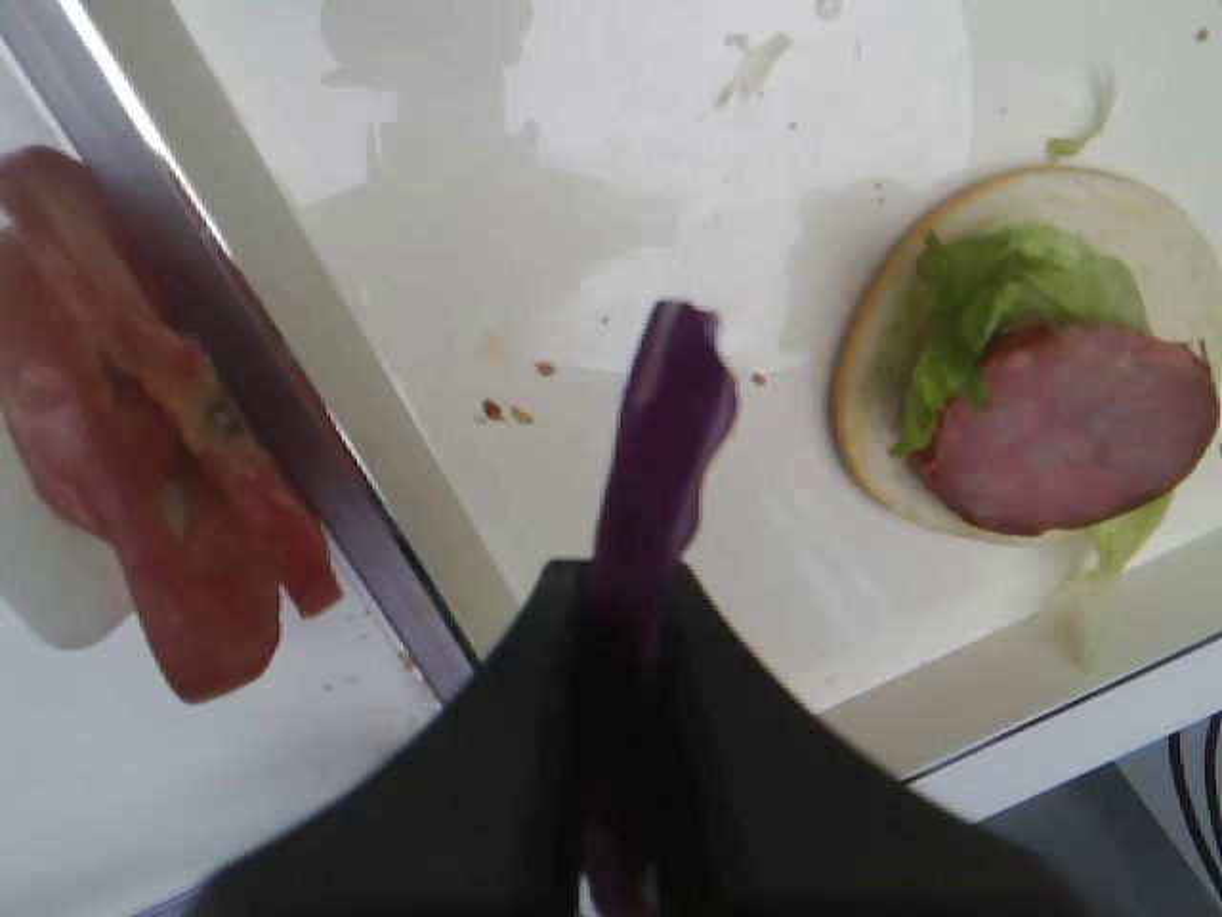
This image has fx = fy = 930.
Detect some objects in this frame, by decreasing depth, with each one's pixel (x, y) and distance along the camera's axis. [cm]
1. white tray: [119, 795]; 23.4 cm
2. green lettuce leaf: [1114, 543]; 22.7 cm
3. round bread slice: [1177, 272]; 21.3 cm
4. green lettuce leaf: [1104, 86]; 20.7 cm
5. red meat strip: [1079, 426]; 19.7 cm
6. white tray: [463, 220]; 19.5 cm
7. green lettuce leaf: [965, 293]; 17.7 cm
8. red meat strip: [86, 436]; 15.2 cm
9. red meat strip: [75, 239]; 13.4 cm

